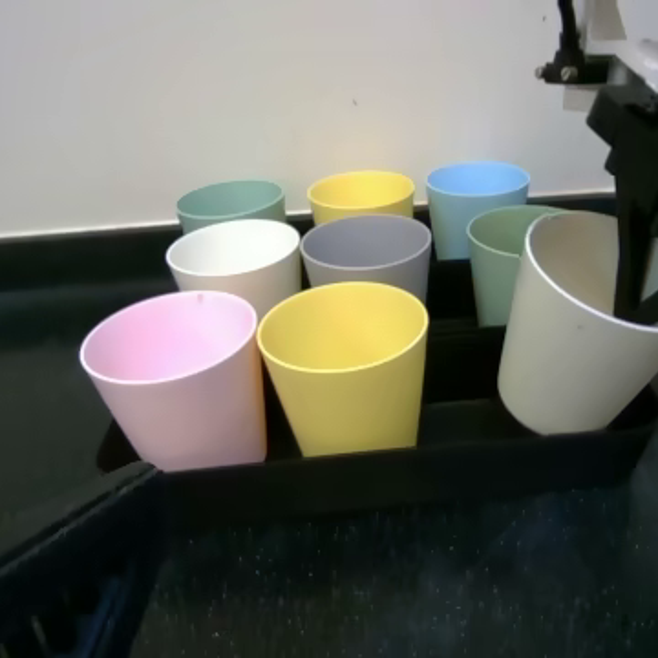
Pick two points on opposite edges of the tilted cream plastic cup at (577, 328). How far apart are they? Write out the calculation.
Physical size ≈ 6.8 cm
Edge pixels: (517, 280), (646, 383)
Apparent size = sqrt((646 - 517)^2 + (383 - 280)^2) = 165 px
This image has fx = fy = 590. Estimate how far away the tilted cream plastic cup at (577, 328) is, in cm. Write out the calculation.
Distance = focal length * physical size / apparent size = 590 * 6.8 / 165 = 24.3 cm
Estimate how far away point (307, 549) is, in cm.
26.5
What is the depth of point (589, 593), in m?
0.24
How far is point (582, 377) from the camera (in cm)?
24.8
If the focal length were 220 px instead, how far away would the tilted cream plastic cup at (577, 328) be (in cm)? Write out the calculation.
Distance = focal length * physical size / apparent size = 220 * 6.8 / 165 = 9.1 cm
